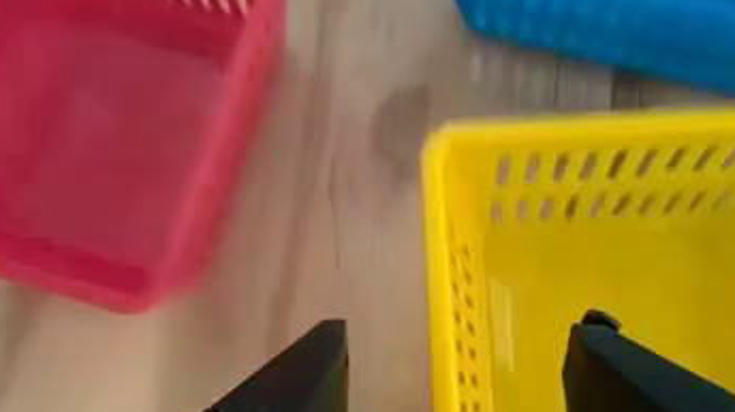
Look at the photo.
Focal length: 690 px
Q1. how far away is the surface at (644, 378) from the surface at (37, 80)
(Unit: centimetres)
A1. roughly 21.6 cm

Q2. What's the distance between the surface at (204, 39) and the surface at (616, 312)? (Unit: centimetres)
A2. roughly 15.5 cm

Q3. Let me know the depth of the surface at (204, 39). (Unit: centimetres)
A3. roughly 23.1 cm

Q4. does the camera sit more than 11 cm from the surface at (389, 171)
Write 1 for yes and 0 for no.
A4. 1

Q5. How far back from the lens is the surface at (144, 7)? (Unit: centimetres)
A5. roughly 23.6 cm

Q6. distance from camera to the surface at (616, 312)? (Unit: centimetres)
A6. roughly 19.7 cm

